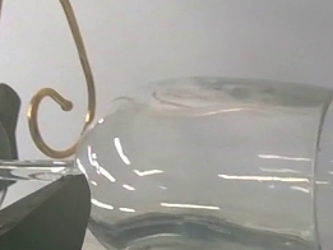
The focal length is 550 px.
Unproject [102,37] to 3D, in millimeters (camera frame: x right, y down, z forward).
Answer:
(-68, -96, 623)

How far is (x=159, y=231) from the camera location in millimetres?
177

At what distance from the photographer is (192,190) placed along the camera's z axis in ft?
0.555

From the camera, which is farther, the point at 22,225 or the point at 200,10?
the point at 200,10

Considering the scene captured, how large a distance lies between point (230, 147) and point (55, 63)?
1.762 feet

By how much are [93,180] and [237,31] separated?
1.263 feet

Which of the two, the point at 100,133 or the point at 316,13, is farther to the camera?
the point at 316,13

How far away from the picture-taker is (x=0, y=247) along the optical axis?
102 mm

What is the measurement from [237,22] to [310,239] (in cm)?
41.0

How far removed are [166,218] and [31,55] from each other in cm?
54.8

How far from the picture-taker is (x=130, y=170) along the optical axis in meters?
0.181

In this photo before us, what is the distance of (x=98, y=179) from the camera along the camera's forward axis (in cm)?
18.7

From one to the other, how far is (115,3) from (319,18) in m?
0.218

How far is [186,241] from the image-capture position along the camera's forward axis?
0.570ft

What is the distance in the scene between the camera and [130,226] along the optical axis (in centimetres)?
18.2

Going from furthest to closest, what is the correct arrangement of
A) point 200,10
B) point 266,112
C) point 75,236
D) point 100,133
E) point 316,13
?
point 200,10, point 316,13, point 100,133, point 266,112, point 75,236

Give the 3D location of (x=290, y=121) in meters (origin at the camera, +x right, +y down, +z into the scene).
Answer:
(0.036, -0.001, 0.159)

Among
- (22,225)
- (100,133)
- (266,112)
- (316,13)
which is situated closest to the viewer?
(22,225)

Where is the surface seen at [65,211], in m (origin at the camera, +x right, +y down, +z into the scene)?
(-0.023, 0.020, 0.137)

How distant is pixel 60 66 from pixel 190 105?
518 mm

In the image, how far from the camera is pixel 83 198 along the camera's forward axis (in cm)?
15.1

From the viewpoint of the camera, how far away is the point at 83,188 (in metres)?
0.151

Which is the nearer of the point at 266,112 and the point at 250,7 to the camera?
the point at 266,112
